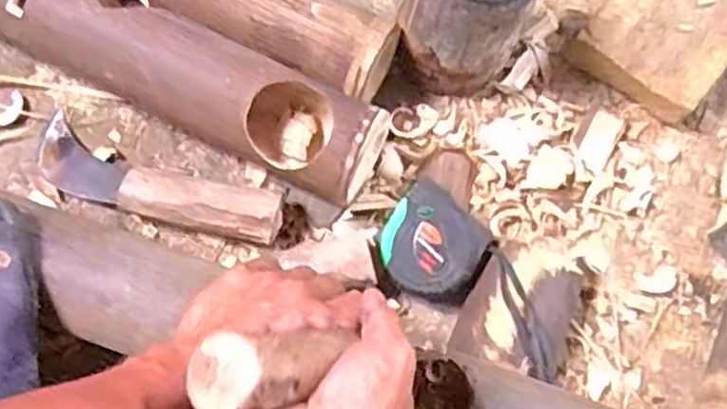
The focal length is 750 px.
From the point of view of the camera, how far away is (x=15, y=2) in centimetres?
58.3

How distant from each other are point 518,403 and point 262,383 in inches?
7.69

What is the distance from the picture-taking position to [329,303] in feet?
1.611

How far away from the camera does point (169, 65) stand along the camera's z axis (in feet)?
1.829

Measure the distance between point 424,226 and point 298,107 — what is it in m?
0.144

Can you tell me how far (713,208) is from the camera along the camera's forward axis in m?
0.633

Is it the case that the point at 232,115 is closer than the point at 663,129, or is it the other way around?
the point at 232,115

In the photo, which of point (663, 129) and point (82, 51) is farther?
point (663, 129)

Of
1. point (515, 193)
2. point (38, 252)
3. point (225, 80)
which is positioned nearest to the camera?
point (38, 252)

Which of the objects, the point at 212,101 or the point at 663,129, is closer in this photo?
the point at 212,101

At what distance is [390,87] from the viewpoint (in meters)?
0.644

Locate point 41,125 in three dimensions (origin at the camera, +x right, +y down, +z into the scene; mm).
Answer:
(-271, -67, 628)

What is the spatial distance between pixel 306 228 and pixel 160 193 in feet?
0.390

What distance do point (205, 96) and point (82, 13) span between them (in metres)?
0.104

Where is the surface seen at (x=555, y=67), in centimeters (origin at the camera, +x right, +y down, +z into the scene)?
(16.8, -12.0, 66.1)

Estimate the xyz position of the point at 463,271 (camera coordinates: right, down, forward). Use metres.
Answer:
(0.076, 0.051, 0.571)

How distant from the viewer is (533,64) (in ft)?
2.139

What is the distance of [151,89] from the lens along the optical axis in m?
0.565

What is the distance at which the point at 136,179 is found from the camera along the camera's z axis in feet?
1.926

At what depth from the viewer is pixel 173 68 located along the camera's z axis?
22.01 inches

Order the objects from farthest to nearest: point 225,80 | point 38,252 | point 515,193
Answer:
point 515,193 → point 225,80 → point 38,252

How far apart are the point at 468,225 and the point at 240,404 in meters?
0.271

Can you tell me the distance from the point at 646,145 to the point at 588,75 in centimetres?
7.7
